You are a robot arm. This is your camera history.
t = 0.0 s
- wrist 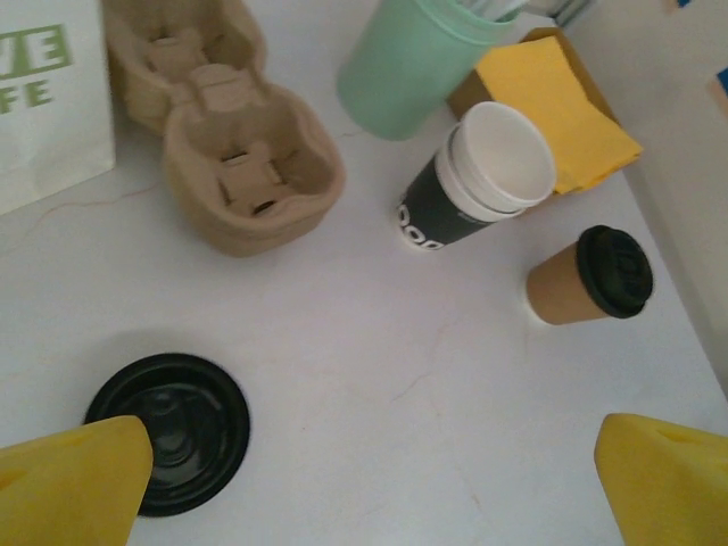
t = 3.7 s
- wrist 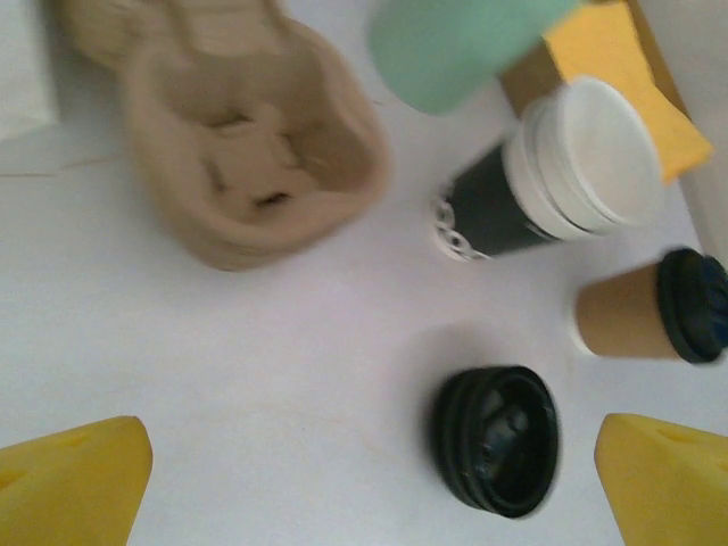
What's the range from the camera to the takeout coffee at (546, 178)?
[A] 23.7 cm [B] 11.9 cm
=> A
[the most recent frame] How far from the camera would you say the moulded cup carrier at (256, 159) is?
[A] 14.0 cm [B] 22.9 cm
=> B
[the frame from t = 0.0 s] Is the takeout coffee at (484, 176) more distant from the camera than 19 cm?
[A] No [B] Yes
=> B
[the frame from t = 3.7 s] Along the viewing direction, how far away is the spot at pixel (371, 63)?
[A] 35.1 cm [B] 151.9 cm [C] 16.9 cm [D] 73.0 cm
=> A
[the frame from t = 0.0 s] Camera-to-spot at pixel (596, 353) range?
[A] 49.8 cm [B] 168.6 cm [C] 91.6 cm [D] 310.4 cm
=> A
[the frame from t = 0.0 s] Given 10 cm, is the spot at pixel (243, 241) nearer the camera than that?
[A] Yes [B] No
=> B
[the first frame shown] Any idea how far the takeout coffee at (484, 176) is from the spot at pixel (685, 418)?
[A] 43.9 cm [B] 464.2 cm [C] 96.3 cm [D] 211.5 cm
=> A
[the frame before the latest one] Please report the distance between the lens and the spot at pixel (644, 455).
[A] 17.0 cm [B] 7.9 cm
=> B
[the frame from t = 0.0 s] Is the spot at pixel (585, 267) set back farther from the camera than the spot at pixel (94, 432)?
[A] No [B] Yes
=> B
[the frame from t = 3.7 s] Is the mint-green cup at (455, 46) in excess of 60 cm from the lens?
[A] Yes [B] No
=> B
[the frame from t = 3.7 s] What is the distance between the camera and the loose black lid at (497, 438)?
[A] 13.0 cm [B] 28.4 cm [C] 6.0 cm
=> B
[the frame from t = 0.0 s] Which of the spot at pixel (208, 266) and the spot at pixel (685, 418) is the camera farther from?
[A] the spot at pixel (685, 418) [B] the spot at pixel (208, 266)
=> A
